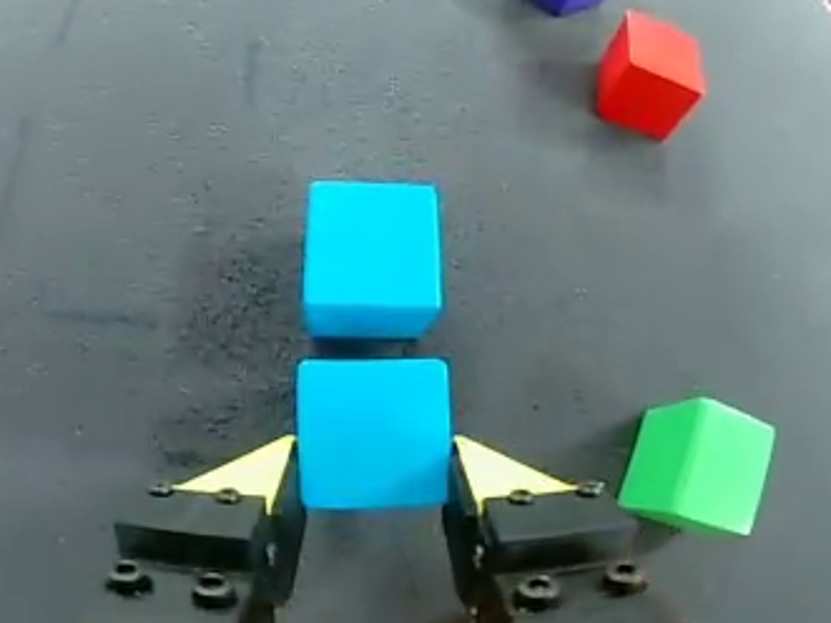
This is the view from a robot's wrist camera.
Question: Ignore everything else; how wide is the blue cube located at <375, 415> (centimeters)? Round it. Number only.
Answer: 3

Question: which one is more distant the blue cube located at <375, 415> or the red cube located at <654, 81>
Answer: red cube

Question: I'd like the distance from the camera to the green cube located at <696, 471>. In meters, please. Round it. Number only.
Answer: 0.10

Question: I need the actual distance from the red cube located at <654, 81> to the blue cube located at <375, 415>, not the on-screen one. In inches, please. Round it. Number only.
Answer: 6

